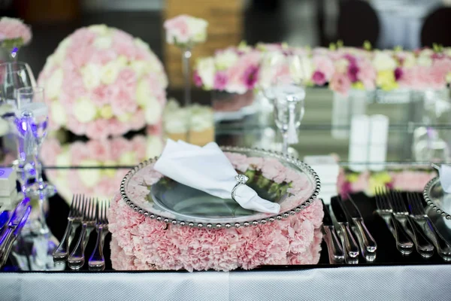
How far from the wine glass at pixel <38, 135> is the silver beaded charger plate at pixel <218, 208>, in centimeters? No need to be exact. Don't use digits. thirty-nine centimetres
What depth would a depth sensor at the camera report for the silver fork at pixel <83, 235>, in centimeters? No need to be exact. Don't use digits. one hundred thirty-seven centimetres
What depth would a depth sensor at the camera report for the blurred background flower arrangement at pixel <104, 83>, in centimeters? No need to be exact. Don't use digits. two hundred one centimetres
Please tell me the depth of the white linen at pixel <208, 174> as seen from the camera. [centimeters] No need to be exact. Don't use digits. one hundred forty-four centimetres
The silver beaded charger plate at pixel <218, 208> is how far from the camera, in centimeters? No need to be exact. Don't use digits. one hundred thirty-eight centimetres
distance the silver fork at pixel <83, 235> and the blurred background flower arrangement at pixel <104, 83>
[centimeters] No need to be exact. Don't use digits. seventy-one centimetres
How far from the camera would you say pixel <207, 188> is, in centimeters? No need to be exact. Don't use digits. one hundred forty-two centimetres
